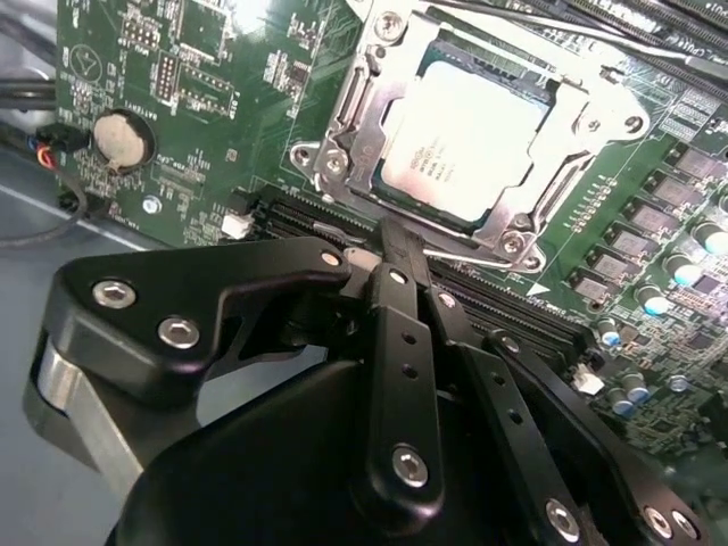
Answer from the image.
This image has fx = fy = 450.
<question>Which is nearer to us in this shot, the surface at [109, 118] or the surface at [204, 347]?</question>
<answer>surface at [204, 347]</answer>
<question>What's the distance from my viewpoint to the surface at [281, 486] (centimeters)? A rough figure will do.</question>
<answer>6</answer>
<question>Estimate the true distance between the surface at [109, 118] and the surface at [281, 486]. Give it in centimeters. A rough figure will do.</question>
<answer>16</answer>
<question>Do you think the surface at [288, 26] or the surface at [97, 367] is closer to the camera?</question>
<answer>surface at [97, 367]</answer>
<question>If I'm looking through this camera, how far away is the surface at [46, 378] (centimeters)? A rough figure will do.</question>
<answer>7</answer>
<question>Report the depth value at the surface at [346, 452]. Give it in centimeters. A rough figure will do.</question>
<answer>7</answer>
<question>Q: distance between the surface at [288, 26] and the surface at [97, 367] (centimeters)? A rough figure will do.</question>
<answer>12</answer>
